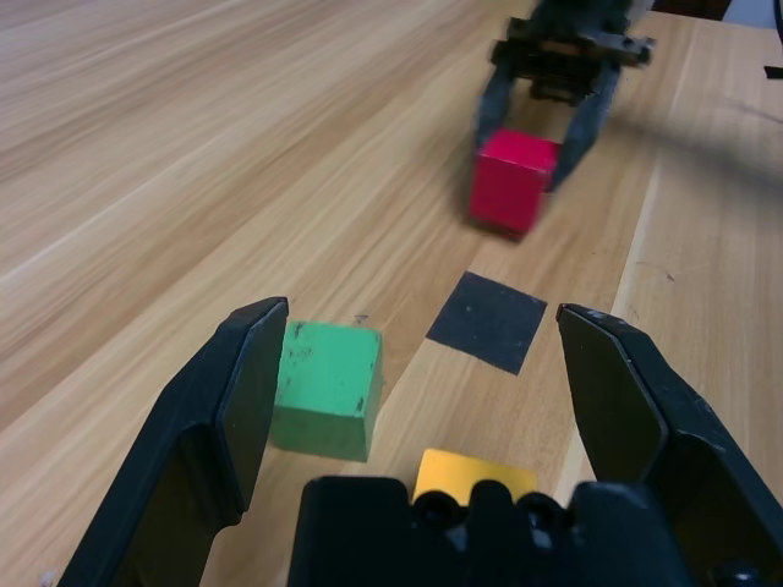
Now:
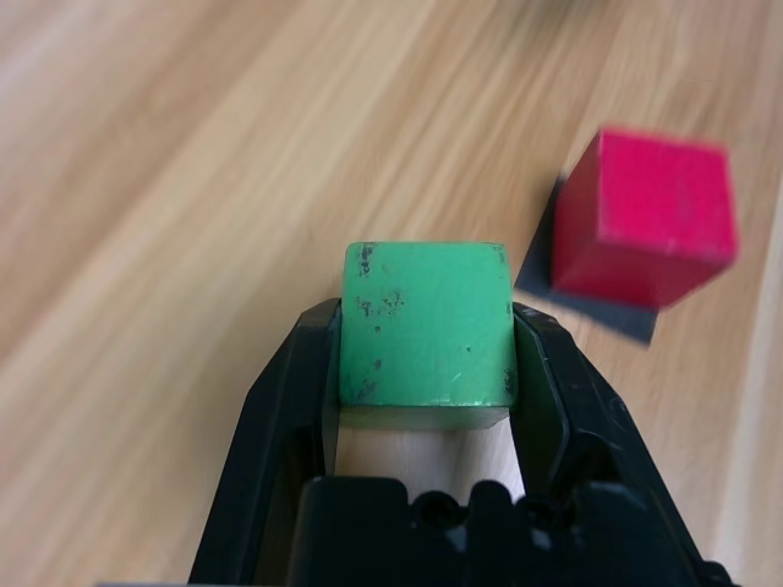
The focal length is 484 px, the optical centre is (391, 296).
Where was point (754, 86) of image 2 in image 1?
[606, 226]
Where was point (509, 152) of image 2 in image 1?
[435, 257]
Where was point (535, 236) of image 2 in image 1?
[446, 307]
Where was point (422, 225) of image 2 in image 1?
[370, 297]
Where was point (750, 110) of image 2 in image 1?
[603, 240]
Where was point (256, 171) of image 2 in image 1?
[266, 261]
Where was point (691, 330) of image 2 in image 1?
[548, 367]
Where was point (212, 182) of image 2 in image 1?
[236, 266]
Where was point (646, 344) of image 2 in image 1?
[515, 374]
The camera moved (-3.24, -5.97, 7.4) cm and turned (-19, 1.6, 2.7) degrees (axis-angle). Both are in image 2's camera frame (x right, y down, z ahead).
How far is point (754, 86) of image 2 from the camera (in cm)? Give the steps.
In image 1: (606, 226)
Lens distortion: small
Without the rotation = (606, 226) rotated by (19, -1.6, -2.7) degrees = (606, 38)
Parallax in x = 606 - 754 = -148 px
Pixels from centre = 606 - 391 = 215 px
Depth = (focal length × move right - pixels from centre × move ahead) / parallax = (484 × (-3.24) - 215 × 7.4) / (-148) = (-1568.16 - 1591) / (-148) = -3159.16 / (-148) = 21.3 cm
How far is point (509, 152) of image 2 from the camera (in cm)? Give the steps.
In image 1: (435, 257)
Lens distortion: small
Without the rotation = (435, 257) rotated by (19, -1.6, -2.7) degrees = (418, 83)
Parallax in x = 418 - 509 = -91 px
Pixels from centre = 418 - 391 = 27 px
Depth = (focal length × move right - pixels from centre × move ahead) / parallax = (484 × (-3.24) - 27 × 7.4) / (-91) = (-1568.16 - 199.8) / (-91) = -1767.96 / (-91) = 19.4 cm
